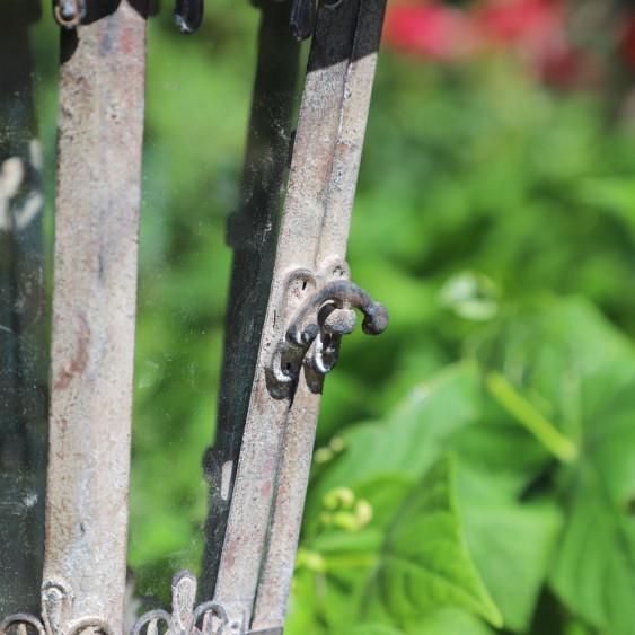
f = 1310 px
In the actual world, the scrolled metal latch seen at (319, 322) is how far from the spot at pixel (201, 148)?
I get 57 millimeters.
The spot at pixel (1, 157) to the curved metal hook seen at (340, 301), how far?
roughly 97 millimeters
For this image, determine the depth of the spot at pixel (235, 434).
Roughly 364 millimeters from the viewpoint.
